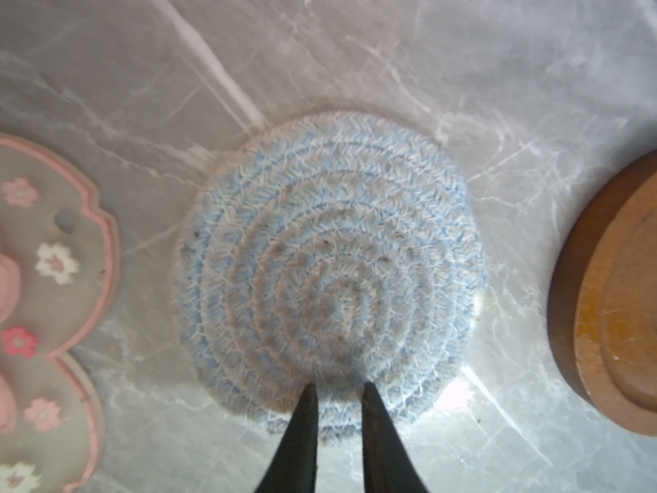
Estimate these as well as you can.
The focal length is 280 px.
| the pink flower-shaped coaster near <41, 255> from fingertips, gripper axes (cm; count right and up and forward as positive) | (-9, 5, 1) |
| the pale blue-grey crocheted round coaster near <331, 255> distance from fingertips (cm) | 5 |
